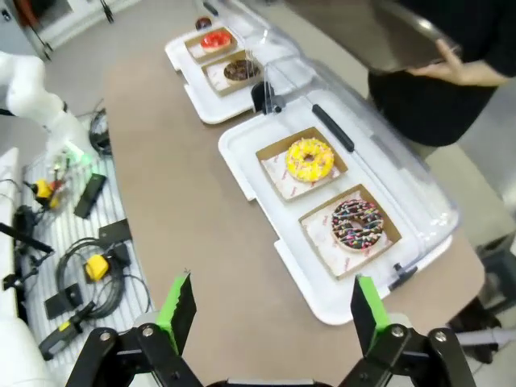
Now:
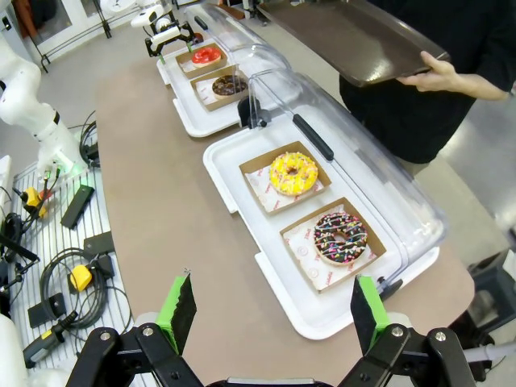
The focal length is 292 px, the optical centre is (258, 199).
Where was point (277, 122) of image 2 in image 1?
[292, 107]
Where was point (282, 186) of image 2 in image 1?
[299, 173]
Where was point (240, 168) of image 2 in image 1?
[256, 155]
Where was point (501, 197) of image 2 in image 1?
[510, 180]
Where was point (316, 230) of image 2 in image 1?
[334, 217]
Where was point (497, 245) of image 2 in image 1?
[505, 227]
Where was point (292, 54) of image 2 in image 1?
[298, 34]
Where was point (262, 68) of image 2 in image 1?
[276, 55]
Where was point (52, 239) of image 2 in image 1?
[65, 229]
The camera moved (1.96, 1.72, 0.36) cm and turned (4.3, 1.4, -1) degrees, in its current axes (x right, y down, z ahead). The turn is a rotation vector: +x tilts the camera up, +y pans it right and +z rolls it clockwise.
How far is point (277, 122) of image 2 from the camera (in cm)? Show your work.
In image 1: (292, 107)
Lens distortion: small
Corrected for the turn = (292, 107) rotated by (-4.3, -1.4, 1) degrees = (286, 131)
Disparity in x = 286 - 277 = 9 px, too small to triangulate
Depth by eye ≈ 65.7 cm
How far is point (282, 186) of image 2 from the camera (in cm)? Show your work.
In image 1: (299, 173)
Lens distortion: small
Corrected for the turn = (299, 173) rotated by (-4.3, -1.4, 1) degrees = (292, 196)
Disparity in x = 292 - 282 = 10 px
Pixels from centre = 292 - 258 = 34 px
Depth = (focal length · move right - pixels from centre · move ahead) / disparity = (292 · 1.96 - 34 · 0.36) / 10 = (572.32 - 12.24) / 10 = 560.08 / 10 = 56.0 cm
